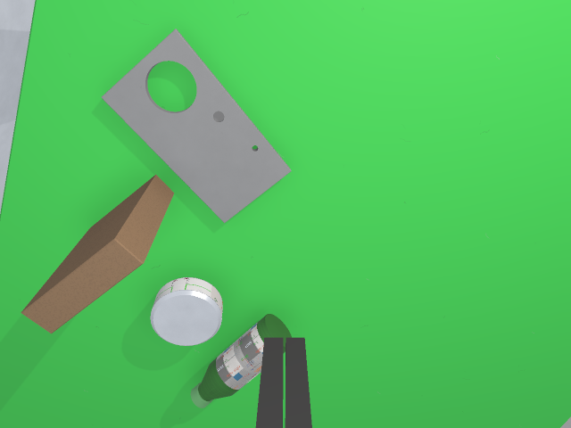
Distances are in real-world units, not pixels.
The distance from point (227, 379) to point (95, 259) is 27.7 cm.
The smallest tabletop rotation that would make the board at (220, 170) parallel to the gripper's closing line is 52 degrees.
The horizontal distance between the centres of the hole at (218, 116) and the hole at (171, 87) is 5.3 cm.
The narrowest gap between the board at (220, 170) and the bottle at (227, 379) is 13.9 cm.
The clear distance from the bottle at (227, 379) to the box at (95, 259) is 19.2 cm.
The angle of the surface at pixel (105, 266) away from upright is 90 degrees.
